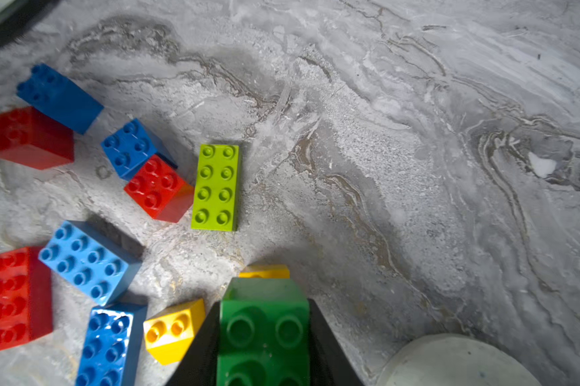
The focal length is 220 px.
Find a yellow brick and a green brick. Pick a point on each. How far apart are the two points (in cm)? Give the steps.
Yellow brick: pixel (170, 330), depth ≈ 14.4 cm
Green brick: pixel (217, 172), depth ≈ 17.6 cm
Difference in the image plane ≈ 9.9 cm
Depth difference = 17.6 − 14.4 = 3.2 cm
Total distance = √(difference in the image plane² + depth difference²) = √(9.9² + 3.2²) = 10.4 cm
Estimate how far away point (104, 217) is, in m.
0.193
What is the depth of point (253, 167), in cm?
19.6
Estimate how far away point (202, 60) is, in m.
0.220
